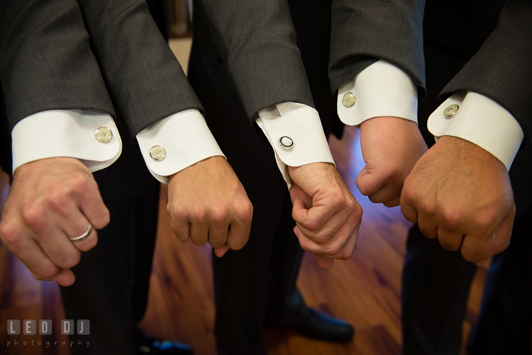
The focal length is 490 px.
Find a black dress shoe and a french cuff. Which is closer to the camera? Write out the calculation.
Black dress shoe: pixel (321, 327), depth ≈ 99.3 cm
French cuff: pixel (66, 138), depth ≈ 50.9 cm
Depths: 50.9 < 99.3
Closer to the camera: french cuff
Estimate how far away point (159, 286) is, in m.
1.09
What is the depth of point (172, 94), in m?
0.54
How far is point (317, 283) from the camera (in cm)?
111.8
